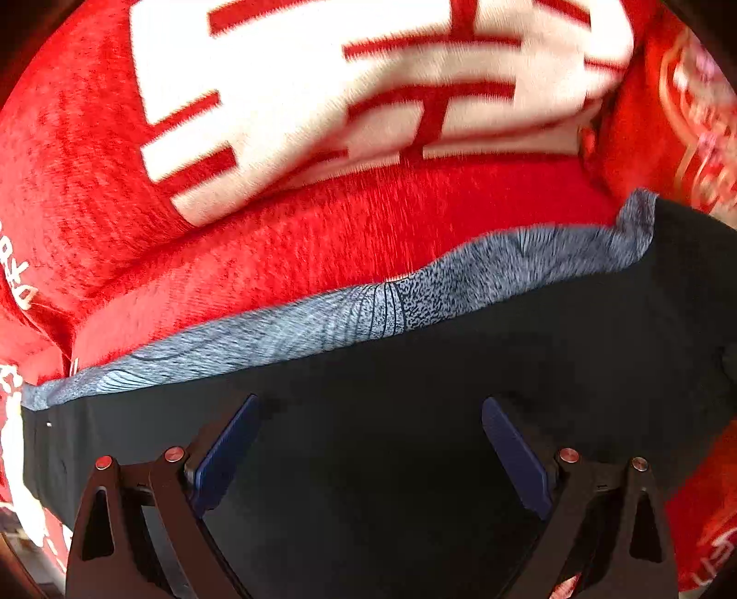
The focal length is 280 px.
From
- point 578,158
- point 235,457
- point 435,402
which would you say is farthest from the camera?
point 578,158

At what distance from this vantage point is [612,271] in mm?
124

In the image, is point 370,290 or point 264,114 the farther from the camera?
point 370,290

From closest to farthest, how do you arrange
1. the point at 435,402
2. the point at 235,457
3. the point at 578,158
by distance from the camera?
the point at 235,457
the point at 435,402
the point at 578,158

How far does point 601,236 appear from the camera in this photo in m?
0.131

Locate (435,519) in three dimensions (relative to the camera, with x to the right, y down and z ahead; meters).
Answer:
(0.028, 0.088, 0.095)

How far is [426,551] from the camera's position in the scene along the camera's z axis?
8.9cm

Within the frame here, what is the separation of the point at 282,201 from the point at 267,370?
10.5 centimetres

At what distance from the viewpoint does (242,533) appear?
102mm

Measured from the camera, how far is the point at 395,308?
0.132 meters

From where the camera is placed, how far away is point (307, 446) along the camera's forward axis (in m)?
0.117

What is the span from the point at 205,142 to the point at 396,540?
0.190 meters

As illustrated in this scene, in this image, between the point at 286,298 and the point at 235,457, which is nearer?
the point at 235,457

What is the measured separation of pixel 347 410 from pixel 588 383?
117 mm

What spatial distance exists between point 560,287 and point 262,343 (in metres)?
0.158

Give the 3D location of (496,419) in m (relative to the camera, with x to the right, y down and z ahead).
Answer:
(0.048, 0.041, 0.095)

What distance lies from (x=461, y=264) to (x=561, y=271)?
0.194 feet

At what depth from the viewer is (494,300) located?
0.129 m

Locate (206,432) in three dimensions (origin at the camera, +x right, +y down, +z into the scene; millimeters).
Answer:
(-57, 42, 81)

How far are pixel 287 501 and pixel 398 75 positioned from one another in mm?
197

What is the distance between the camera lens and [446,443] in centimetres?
10.8

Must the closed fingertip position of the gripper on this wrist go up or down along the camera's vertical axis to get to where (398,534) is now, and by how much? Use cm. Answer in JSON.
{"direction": "down", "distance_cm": 6.1}

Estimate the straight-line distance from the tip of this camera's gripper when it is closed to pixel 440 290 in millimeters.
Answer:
56

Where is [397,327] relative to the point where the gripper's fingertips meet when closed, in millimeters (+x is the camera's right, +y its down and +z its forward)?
(13, -28, 0)

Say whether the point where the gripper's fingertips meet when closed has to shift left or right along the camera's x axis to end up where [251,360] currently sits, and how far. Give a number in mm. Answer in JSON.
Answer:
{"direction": "left", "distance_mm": 61}

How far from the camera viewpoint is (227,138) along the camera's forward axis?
92mm
